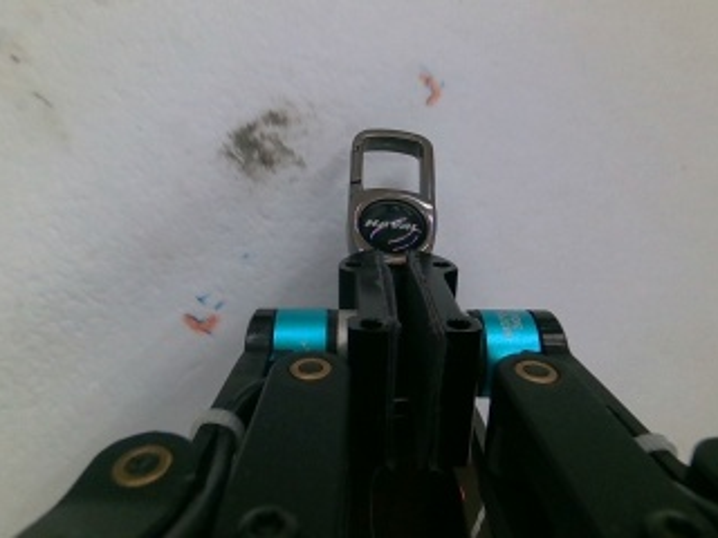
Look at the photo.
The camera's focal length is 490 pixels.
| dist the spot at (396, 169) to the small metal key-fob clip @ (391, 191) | 34 mm. |
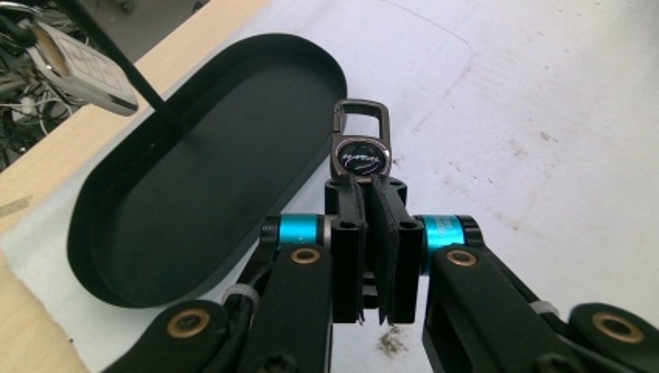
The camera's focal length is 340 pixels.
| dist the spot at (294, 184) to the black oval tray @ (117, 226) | 172 mm. |
